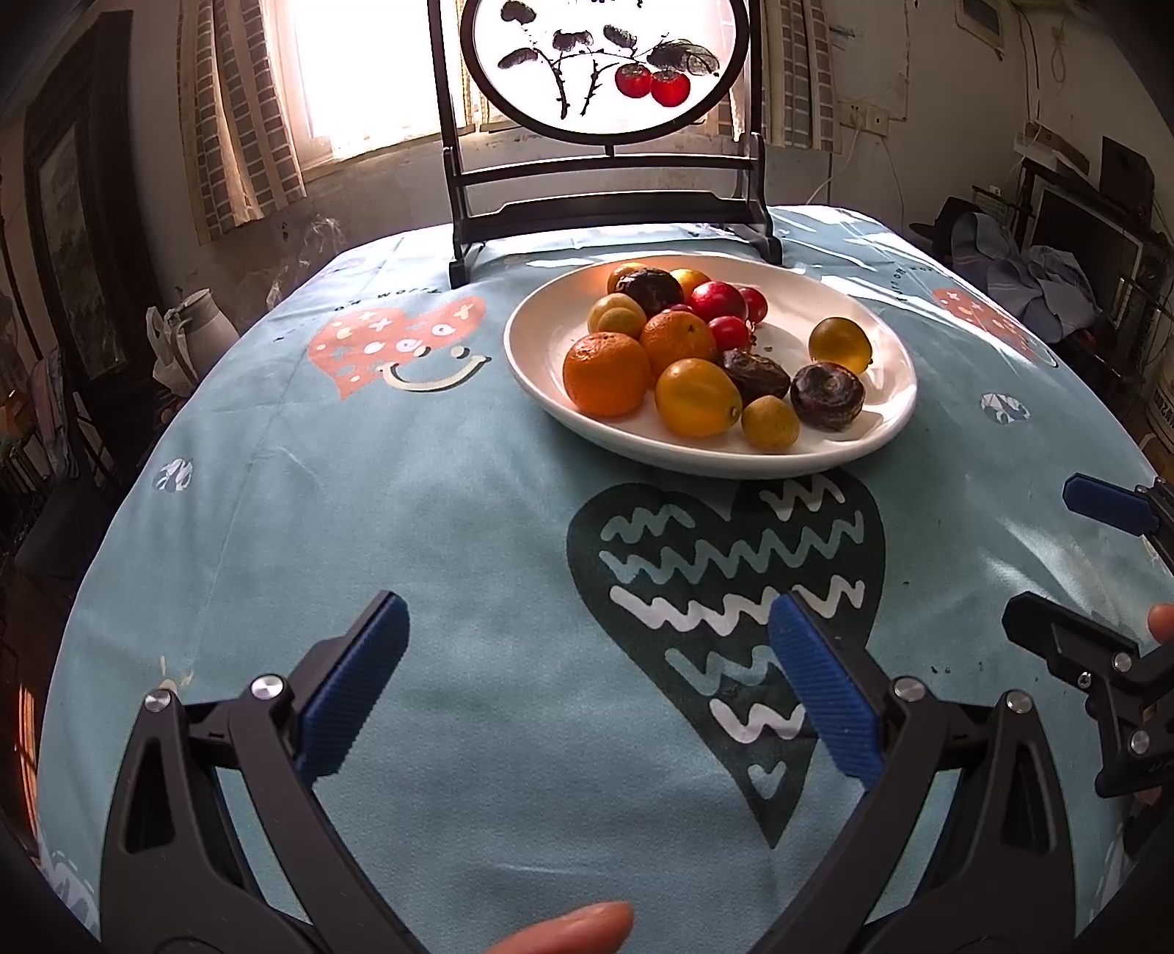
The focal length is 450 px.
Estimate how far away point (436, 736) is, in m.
0.13
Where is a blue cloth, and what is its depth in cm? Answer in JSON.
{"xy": [585, 726], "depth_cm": 13.5}
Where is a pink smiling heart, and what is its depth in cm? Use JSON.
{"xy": [356, 343], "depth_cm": 32.4}
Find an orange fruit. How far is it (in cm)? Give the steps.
Location: (698, 402)
Edges: (671, 365), (719, 433)
Size in pixels = sqrt((719 - 671)^2 + (433 - 365)^2) = 83 px
Real size: about 3.9 cm
Depth = focal length * real size / size in pixels = 450 * 3.9 / 83 = 21.1 cm
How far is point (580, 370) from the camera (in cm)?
22.0
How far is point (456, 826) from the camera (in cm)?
10.8
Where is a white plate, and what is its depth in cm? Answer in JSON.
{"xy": [548, 323], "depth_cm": 29.8}
